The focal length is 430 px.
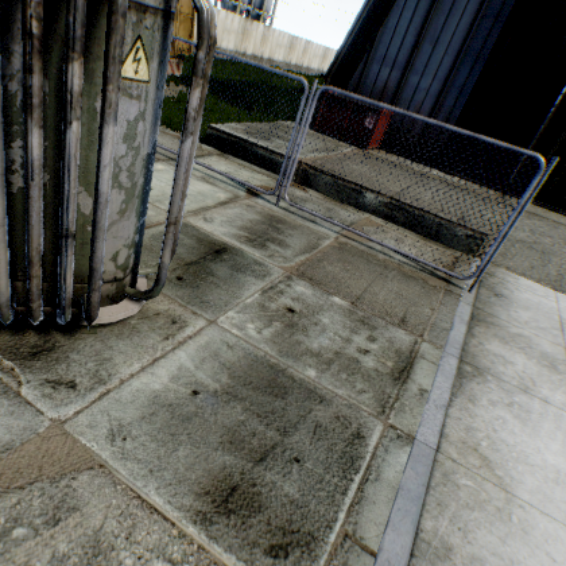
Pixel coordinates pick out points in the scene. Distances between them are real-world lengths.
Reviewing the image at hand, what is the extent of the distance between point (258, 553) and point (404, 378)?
2.70 meters

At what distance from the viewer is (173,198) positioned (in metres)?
3.45

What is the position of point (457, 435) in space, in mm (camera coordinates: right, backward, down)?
(1605, -4149, 1445)

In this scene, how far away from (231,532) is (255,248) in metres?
4.43

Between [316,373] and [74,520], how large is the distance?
2.56 meters

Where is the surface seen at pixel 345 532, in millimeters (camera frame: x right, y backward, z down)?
(415, -2856, 1696)

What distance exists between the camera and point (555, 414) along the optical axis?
5.04 m

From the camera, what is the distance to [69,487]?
2.46 m

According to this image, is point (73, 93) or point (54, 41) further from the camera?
point (54, 41)

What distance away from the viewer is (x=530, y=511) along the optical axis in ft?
11.8

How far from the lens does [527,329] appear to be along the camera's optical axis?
6901 mm

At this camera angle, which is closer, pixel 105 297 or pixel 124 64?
pixel 124 64

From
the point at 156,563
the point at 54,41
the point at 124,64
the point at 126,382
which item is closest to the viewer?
the point at 156,563

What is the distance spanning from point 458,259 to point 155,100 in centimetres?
716

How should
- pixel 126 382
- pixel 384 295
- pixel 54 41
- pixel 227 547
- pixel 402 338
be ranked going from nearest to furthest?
pixel 227 547
pixel 54 41
pixel 126 382
pixel 402 338
pixel 384 295

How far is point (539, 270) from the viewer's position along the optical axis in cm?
946

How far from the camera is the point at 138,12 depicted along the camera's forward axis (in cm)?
284

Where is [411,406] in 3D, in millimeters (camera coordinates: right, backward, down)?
(1238, -4327, 1226)

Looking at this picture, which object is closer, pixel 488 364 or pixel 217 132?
pixel 488 364

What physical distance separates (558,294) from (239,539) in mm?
8397

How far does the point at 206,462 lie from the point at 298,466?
0.71 m

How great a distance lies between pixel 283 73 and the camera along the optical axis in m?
7.71

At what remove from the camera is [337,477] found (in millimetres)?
3244
